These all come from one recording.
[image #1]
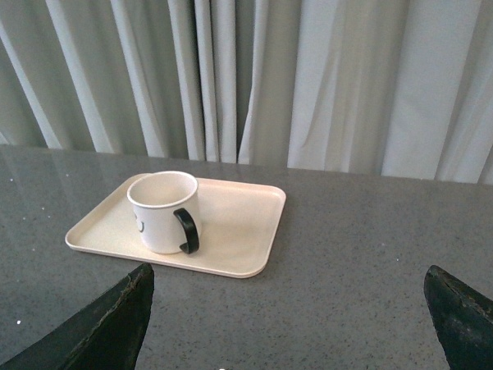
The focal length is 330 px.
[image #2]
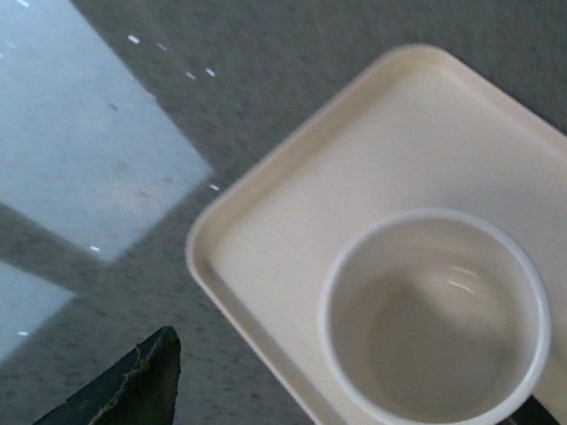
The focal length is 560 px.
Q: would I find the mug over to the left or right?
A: Right
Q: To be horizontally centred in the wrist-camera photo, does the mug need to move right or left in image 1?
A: Right
